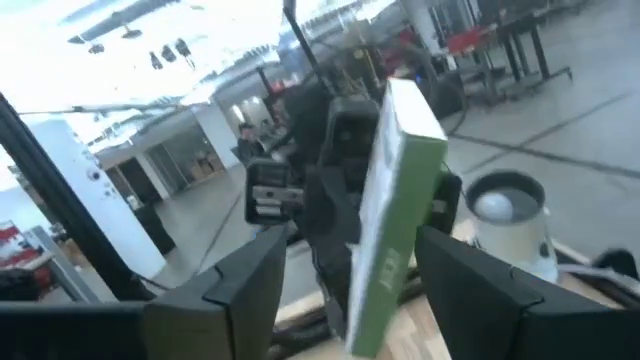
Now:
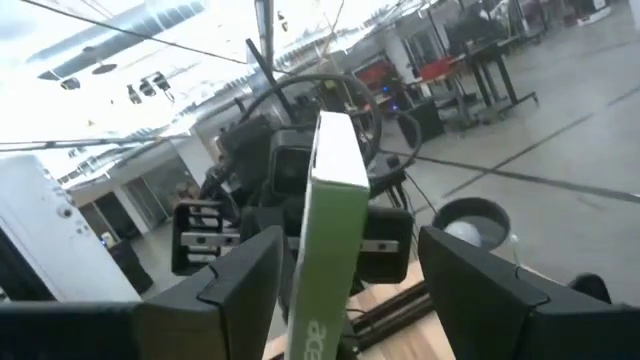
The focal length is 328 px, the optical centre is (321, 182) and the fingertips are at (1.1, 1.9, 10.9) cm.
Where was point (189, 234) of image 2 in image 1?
[259, 188]
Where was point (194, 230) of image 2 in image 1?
[262, 185]
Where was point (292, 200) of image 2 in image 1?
[351, 160]
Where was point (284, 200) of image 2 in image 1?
[342, 160]
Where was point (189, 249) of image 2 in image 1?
[257, 202]
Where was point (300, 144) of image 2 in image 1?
[358, 109]
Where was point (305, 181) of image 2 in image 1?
[369, 142]
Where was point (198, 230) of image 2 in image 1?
[266, 185]
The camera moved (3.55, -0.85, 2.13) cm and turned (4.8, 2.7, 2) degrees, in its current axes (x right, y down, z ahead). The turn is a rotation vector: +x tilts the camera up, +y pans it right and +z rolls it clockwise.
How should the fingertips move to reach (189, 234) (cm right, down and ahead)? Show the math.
Same point in image 1: (259, 188)
Lens distortion: small
With the camera's turn undone = (259, 188) rotated by (-4.8, -2.7, -2) degrees = (243, 218)
Disparity in x = 243 - 189 = 54 px
Pixels from centre = 243 - 321 = -78 px
Depth = (focal length * move right - pixels from centre * move ahead) / disparity = (328 * 3.55 - (-78) * 2.13) / 54 = (1164.4 - (-166.14)) / 54 = 1330.54 / 54 = 24.6 cm
Right of the camera = (x - centre x) * depth / focal length = (189 - 321) * 24.6 / 328 = -9.9 cm
Down from the camera = (y - centre y) * depth / focal length = (234 - 182) * 24.6 / 328 = 3.9 cm
Offset = (right, down, depth) - fingertips = (-9.9, 3.9, 24.6) - (1.1, 1.9, 10.9) = (-11.0, 2.0, 13.7) cm
Between the fingers? no
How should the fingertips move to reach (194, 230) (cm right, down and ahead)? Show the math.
Same point in image 1: (262, 185)
Lens distortion: small
With the camera's turn undone = (262, 185) rotated by (-4.8, -2.7, -2) degrees = (246, 215)
Disparity in x = 246 - 194 = 52 px
Pixels from centre = 246 - 321 = -75 px
Depth = (focal length * move right - pixels from centre * move ahead) / disparity = (328 * 3.55 - (-75) * 2.13) / 52 = (1164.4 - (-159.75)) / 52 = 1324.15 / 52 = 25.5 cm
Right of the camera = (x - centre x) * depth / focal length = (194 - 321) * 25.5 / 328 = -9.9 cm
Down from the camera = (y - centre y) * depth / focal length = (230 - 182) * 25.5 / 328 = 3.7 cm
Offset = (right, down, depth) - fingertips = (-9.9, 3.7, 25.5) - (1.1, 1.9, 10.9) = (-11.0, 1.8, 14.6) cm
Between the fingers? no
